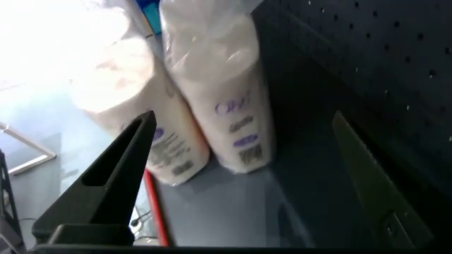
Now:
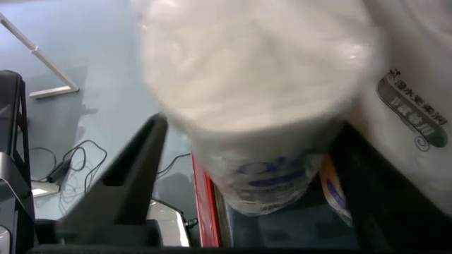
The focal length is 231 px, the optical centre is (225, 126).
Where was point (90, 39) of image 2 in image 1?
[59, 107]
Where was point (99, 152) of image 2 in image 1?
hidden
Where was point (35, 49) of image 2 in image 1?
[7, 128]
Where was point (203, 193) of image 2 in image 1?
[147, 184]
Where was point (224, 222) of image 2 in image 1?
[161, 195]
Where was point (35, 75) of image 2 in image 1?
[9, 153]
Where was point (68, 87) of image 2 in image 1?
[45, 156]
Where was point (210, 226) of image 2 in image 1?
[153, 201]
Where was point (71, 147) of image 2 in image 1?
hidden
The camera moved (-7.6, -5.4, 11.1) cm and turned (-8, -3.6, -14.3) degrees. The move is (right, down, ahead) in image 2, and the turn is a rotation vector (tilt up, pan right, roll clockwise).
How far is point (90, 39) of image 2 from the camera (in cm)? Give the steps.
In image 1: (59, 107)
Lens distortion: small
Without the rotation = (59, 107) rotated by (8, 3.6, 14.3) degrees = (89, 37)
Parallax in y = 37 − 39 = -2 px, too small to triangulate
Estimated depth ≈ 163.0 cm
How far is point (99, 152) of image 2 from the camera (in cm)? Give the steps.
In image 1: hidden, so can't triangulate
Estimated depth ≈ 123.8 cm
